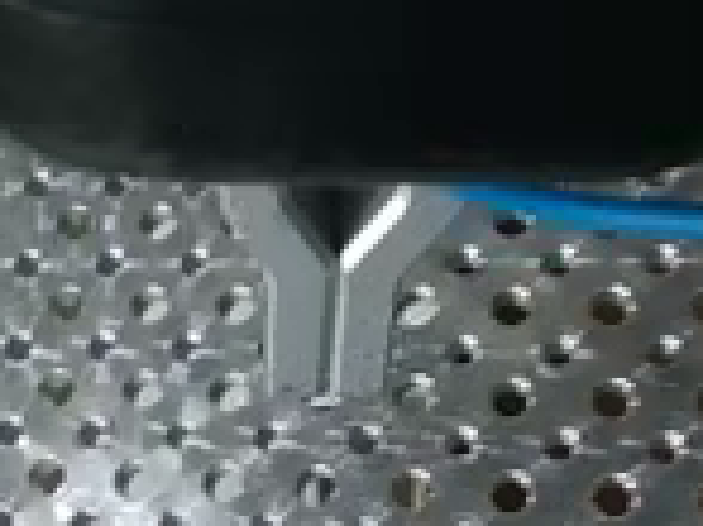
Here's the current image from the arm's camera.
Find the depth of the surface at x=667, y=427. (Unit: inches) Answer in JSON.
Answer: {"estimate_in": 11.7}
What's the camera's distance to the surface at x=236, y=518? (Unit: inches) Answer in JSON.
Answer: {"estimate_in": 12.0}
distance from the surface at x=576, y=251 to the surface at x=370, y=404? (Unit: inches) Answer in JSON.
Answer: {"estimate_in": 2.1}
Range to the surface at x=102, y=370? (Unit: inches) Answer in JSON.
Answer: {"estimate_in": 12.6}
